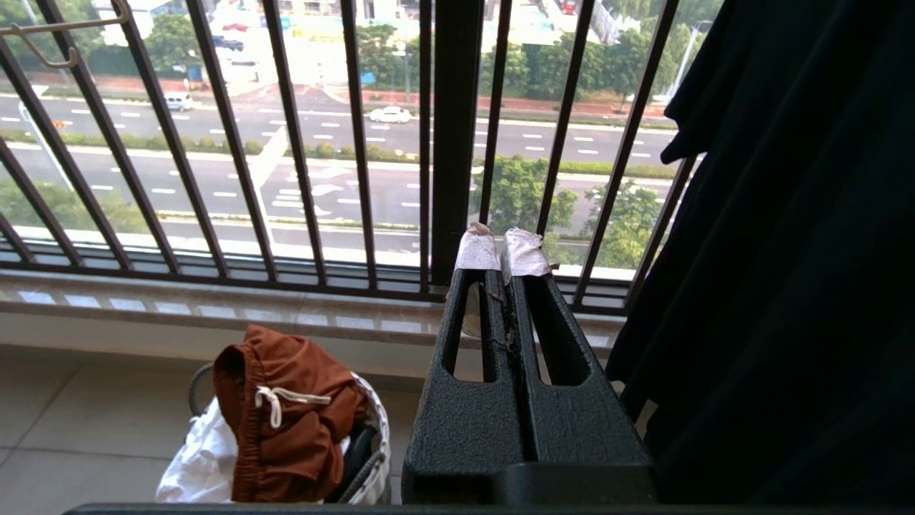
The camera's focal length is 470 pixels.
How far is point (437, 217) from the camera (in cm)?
105.6
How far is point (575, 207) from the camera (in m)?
1.018
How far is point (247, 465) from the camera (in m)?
0.751
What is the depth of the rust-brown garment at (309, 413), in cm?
81.1
